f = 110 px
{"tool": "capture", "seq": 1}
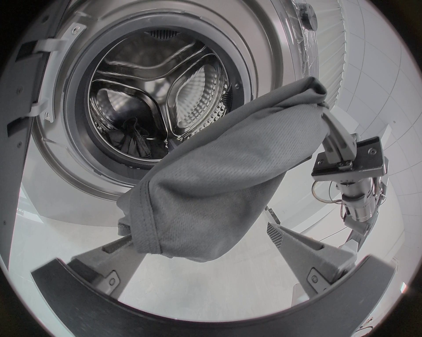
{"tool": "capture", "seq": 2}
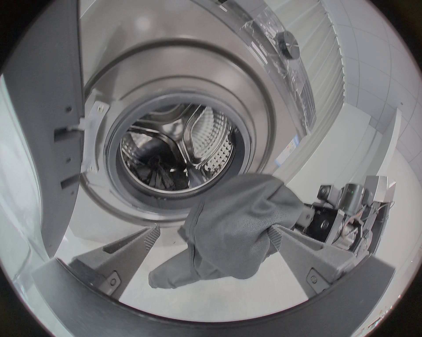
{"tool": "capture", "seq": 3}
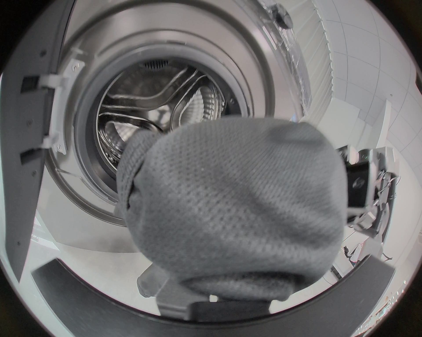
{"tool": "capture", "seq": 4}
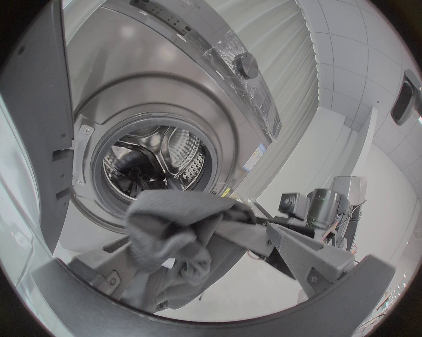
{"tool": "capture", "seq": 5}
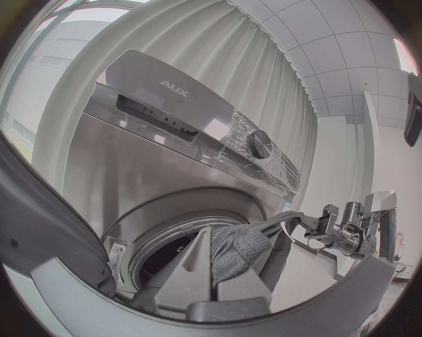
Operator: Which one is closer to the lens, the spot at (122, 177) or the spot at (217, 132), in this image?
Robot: The spot at (122, 177).
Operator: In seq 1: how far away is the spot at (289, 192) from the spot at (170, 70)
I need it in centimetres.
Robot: ~259.1 cm.
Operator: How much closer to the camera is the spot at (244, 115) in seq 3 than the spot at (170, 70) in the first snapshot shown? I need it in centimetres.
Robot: 8.7 cm.
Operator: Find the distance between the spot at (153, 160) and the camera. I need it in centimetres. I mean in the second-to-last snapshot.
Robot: ~51.7 cm.
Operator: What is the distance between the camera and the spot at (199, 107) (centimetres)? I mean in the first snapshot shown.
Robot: ~46.5 cm.
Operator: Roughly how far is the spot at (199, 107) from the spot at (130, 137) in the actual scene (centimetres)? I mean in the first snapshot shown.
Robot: ~31.0 cm.
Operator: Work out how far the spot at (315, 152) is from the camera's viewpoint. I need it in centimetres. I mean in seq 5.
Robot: ~187.0 cm.
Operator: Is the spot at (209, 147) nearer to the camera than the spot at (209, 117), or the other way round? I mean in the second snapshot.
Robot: The spot at (209, 117).
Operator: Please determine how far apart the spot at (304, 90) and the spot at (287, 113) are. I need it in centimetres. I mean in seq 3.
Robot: ~8.3 cm.
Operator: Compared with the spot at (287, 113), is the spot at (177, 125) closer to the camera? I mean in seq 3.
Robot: No.
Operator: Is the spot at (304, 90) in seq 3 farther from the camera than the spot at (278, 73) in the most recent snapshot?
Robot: No.
